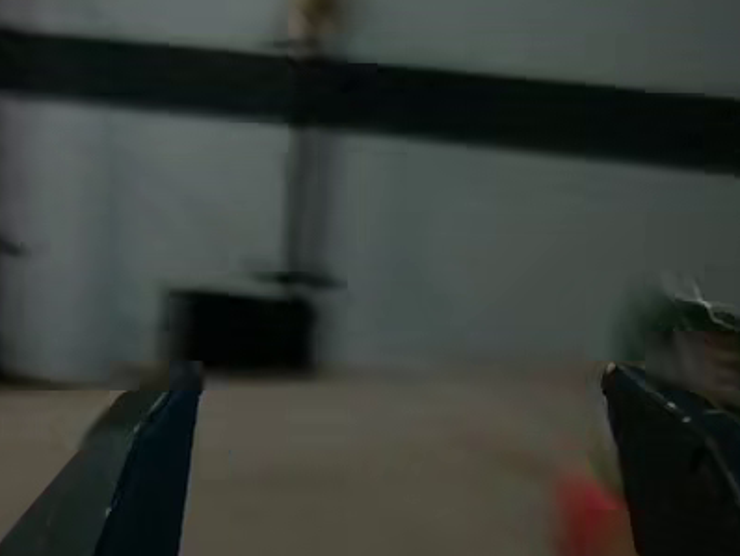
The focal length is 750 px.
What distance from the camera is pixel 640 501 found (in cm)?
9.6

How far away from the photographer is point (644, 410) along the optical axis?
0.318 ft

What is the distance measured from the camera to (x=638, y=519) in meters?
0.097

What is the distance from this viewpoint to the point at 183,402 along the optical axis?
0.317ft

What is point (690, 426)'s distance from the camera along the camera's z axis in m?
0.085

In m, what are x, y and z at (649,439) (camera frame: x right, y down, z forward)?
(0.035, 0.020, 0.095)

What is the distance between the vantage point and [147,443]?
0.082 m

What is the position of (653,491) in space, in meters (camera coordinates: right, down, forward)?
(0.035, 0.026, 0.092)

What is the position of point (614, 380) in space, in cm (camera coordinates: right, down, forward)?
(3.5, 1.5, 10.8)

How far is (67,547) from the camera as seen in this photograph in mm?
66

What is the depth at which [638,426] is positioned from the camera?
0.323ft

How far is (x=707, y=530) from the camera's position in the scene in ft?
0.258
